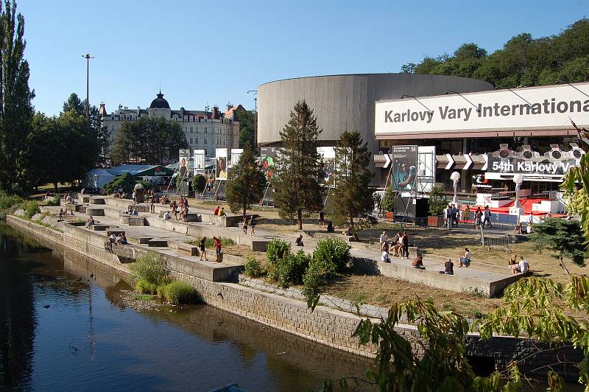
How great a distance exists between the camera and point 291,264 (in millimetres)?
23594

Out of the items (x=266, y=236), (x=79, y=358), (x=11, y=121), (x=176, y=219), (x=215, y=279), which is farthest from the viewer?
(x=11, y=121)

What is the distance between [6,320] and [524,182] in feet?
127

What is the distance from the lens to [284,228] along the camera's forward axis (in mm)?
34438

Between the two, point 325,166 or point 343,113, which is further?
point 343,113

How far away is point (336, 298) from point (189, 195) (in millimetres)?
36736

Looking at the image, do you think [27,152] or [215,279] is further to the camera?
[27,152]

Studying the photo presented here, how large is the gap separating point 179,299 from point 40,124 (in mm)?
49659

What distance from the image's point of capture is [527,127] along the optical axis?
45.3 m

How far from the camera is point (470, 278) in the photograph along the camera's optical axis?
20.3 metres

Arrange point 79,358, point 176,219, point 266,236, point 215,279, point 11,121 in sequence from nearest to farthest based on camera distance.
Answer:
1. point 79,358
2. point 215,279
3. point 266,236
4. point 176,219
5. point 11,121

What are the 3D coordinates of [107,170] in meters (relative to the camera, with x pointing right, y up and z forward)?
(-22.88, 3.10, 67.00)

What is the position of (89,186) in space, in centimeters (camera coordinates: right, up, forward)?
(-2462, 111, 6588)

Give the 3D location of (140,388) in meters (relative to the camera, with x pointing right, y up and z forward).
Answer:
(-4.57, -5.73, 16.33)

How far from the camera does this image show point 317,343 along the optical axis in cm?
2000

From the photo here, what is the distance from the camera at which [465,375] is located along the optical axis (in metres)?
5.39

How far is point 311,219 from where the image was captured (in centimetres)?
3759

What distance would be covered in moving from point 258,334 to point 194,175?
121ft

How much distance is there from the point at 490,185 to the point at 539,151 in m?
5.21

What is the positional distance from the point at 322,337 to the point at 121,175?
49.3 meters

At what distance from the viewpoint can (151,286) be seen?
2706cm

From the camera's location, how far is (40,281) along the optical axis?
2958 centimetres

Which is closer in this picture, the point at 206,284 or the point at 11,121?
the point at 206,284
